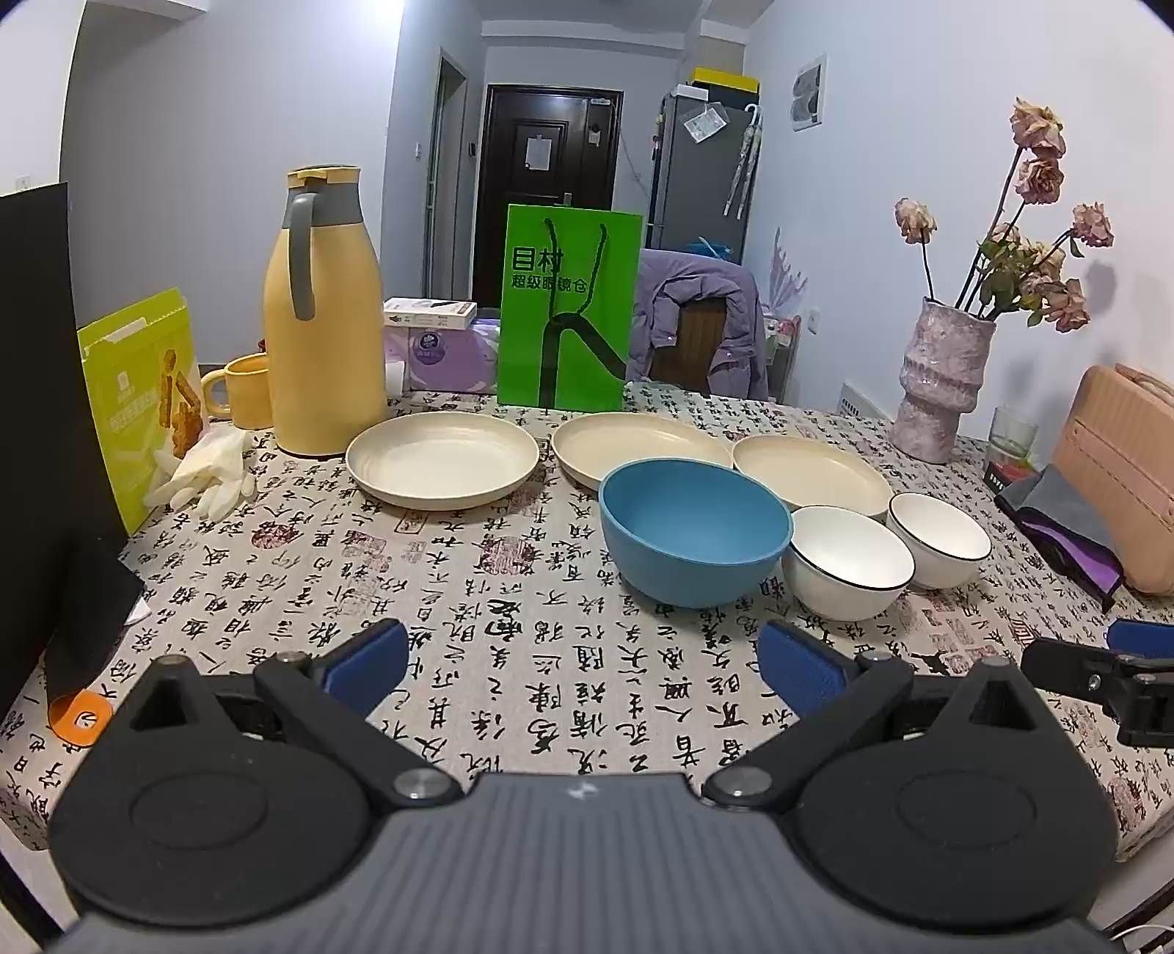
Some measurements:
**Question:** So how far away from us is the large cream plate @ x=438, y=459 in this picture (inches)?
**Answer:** Depth: 22.4 in.

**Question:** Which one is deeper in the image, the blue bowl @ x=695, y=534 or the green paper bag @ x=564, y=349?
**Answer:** The more distant is the green paper bag.

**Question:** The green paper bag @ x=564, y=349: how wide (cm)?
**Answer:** 16.7 cm

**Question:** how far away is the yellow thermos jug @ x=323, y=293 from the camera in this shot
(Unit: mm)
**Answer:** Roughly 473 mm from the viewpoint.

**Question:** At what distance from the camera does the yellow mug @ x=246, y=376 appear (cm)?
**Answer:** 56.8 cm, roughly.

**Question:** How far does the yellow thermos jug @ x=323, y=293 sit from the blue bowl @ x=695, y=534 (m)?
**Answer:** approx 0.419 m

